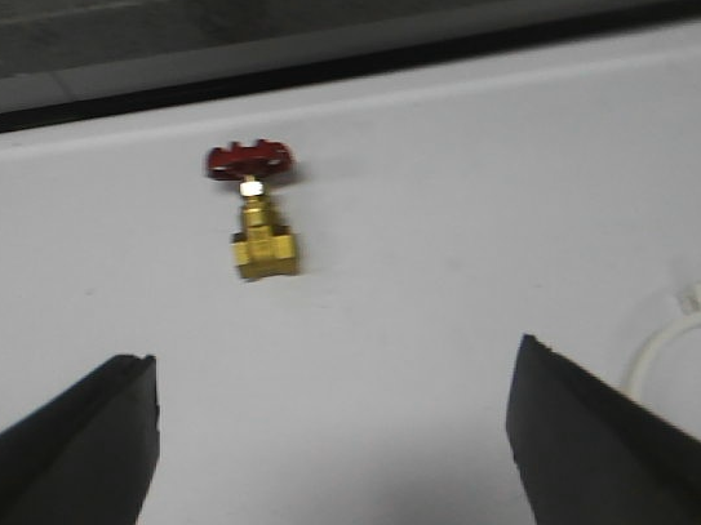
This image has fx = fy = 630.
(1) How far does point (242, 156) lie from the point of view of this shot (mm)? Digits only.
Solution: 339
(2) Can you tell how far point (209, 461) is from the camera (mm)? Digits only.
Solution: 330
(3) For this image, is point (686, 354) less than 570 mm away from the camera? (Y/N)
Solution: Y
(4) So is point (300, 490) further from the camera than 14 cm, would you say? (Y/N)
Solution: Y
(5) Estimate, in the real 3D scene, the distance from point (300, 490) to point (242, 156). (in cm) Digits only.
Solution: 17.6
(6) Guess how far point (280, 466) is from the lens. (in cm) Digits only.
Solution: 32.8
